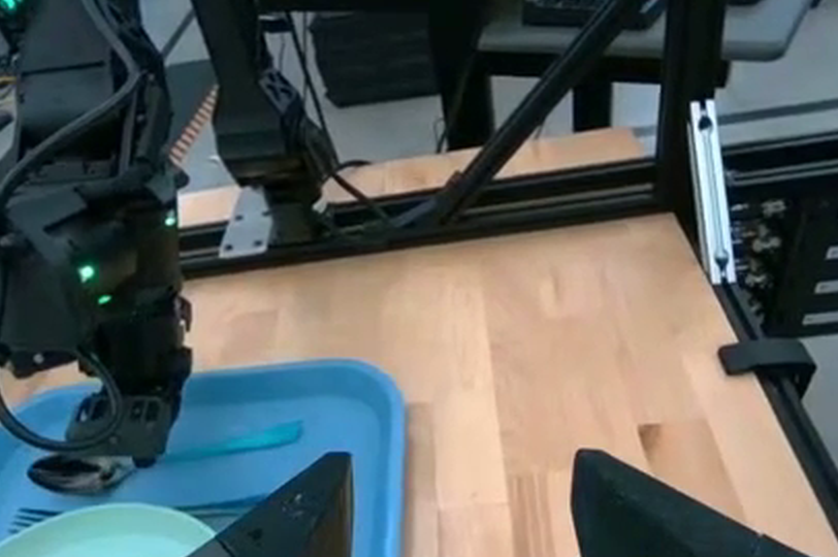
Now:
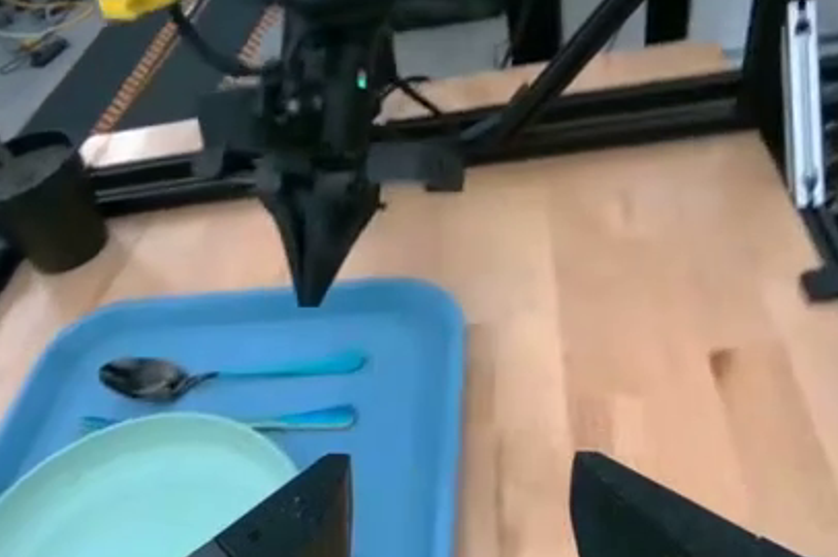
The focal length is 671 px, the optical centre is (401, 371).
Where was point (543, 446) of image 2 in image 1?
[484, 523]
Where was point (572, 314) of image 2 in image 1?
[508, 391]
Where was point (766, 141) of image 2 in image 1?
[681, 223]
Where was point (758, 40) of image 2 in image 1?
[668, 132]
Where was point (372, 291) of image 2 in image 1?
[312, 374]
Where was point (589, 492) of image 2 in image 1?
on the gripper
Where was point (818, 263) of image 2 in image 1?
[733, 338]
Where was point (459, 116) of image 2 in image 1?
[397, 199]
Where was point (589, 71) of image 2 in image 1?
[519, 156]
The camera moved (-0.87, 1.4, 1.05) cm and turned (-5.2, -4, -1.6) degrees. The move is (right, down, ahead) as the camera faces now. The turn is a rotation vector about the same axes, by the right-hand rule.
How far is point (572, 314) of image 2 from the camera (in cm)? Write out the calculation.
Same point in image 1: (508, 391)
Lens distortion: small
With the camera's turn undone = (508, 391) rotated by (5.2, 4, 1.6) degrees = (557, 334)
Shift in y = 334 - 314 = 20 px
Pixels from centre = 334 - 371 = -37 px
Depth = (focal length × move down - pixels from centre × move ahead) / shift = (671 × 1.4 - (-37) × 1.05) / 20 = (939.4 - (-38.85)) / 20 = 978.25 / 20 = 48.9 cm
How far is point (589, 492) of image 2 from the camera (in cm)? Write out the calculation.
Same point in image 1: it moves with the camera, so can't triangulate
Depth by eye ≈ 9.7 cm
